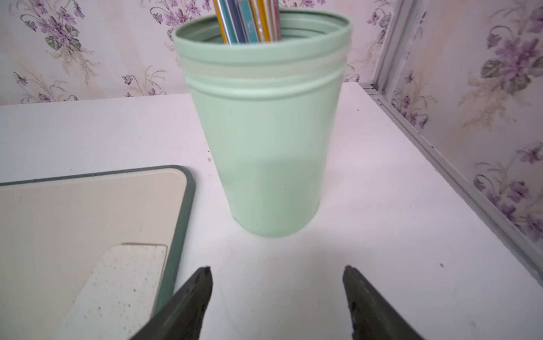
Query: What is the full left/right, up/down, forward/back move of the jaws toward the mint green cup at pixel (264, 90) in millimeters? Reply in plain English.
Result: Looks like 4 mm left, 79 mm up and 36 mm forward.
